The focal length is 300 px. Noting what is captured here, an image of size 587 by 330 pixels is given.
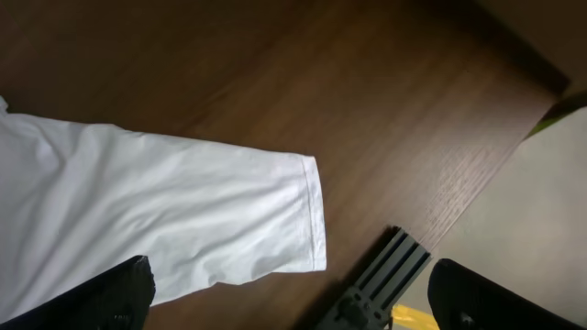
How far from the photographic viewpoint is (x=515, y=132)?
450mm

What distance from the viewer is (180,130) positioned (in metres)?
0.452

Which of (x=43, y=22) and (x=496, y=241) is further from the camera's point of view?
(x=496, y=241)

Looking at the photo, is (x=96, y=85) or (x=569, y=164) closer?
(x=96, y=85)

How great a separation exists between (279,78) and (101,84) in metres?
0.279

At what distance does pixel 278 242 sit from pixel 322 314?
0.386ft

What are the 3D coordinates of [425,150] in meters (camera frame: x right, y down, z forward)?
(0.202, -0.020, 0.447)

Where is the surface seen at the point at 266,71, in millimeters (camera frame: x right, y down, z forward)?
(-38, -143, 464)

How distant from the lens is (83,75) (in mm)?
465

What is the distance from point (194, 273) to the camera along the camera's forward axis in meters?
0.423

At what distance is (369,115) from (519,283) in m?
1.318

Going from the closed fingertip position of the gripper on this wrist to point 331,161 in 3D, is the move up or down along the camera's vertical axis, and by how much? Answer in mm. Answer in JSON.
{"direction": "up", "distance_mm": 38}

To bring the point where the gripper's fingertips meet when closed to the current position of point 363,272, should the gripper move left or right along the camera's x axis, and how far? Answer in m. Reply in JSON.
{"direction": "right", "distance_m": 0.100}

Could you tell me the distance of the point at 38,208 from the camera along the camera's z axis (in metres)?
0.433

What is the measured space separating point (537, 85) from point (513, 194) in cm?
107.2

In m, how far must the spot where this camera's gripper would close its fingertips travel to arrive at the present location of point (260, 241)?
0.346

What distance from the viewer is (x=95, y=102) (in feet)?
1.506

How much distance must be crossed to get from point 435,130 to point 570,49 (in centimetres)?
21.8

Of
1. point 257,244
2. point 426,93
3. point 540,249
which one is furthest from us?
point 540,249

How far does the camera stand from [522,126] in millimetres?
452

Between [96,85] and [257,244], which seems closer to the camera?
[257,244]

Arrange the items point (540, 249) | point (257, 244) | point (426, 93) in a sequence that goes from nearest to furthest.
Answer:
point (257, 244) → point (426, 93) → point (540, 249)

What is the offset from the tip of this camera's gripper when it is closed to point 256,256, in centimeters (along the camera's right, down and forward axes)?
(-4.9, 9.8, 33.2)

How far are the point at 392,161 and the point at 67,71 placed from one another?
525 mm

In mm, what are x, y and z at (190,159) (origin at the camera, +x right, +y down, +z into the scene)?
(-150, -7, 445)

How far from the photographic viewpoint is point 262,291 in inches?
16.58

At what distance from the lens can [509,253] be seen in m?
1.278
